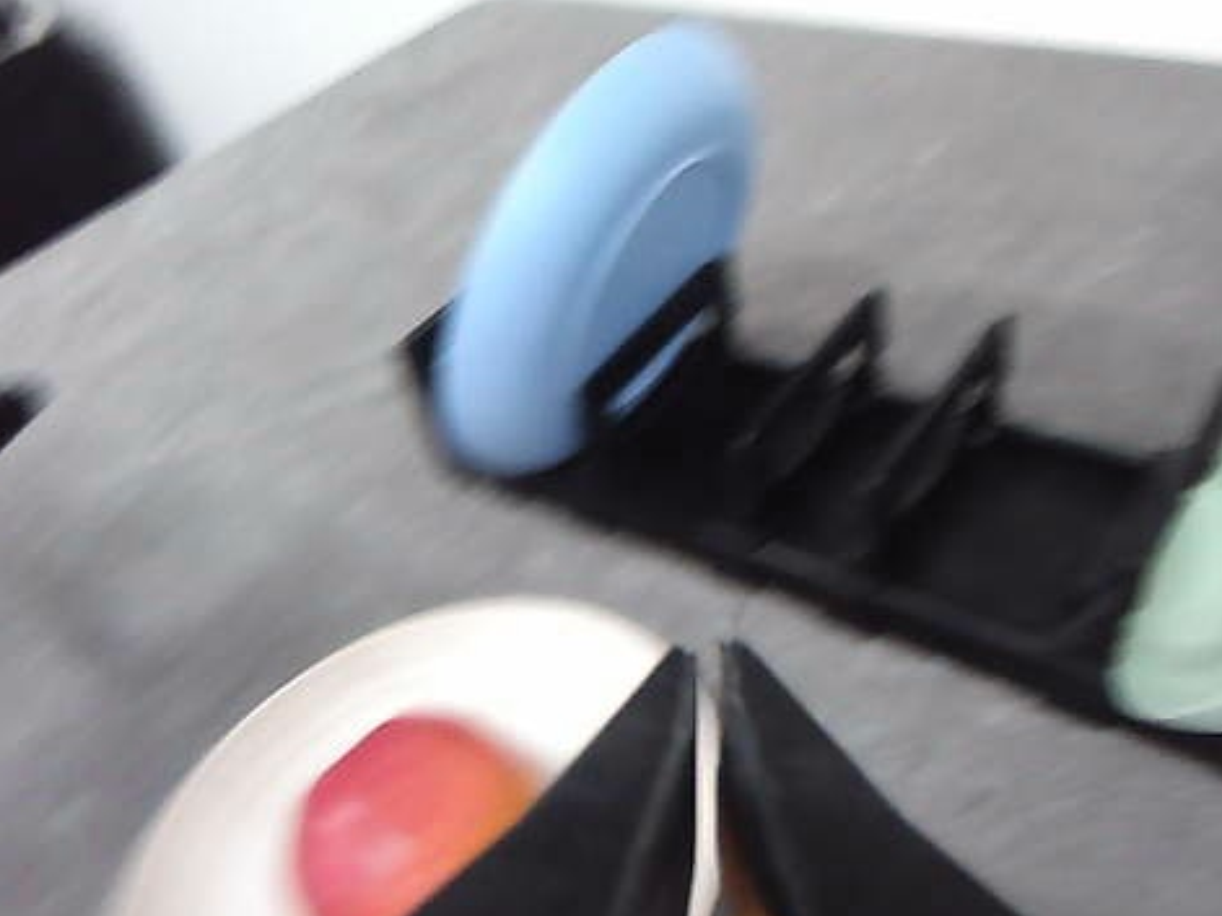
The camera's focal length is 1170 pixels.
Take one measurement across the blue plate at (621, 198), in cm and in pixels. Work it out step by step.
True size ≈ 19.7 cm
Edge pixels: (446, 438), (738, 57)
Size in the image = √((738 - 446)² + (438 - 57)²) = 480 px
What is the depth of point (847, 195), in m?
0.697
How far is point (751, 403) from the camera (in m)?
0.551
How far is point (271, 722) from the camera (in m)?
0.443
